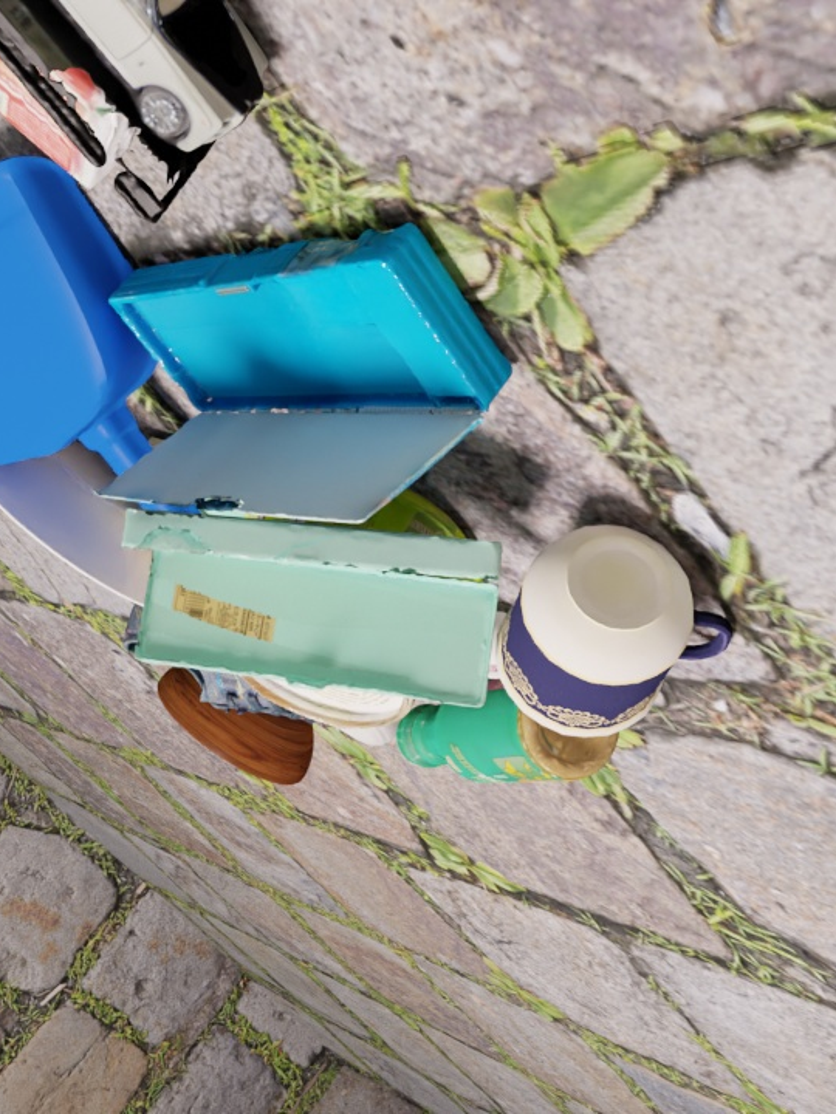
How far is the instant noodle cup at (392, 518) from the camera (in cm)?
82.0
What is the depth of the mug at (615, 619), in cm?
68.8
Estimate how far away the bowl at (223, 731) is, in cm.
119.5
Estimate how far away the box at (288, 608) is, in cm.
71.7
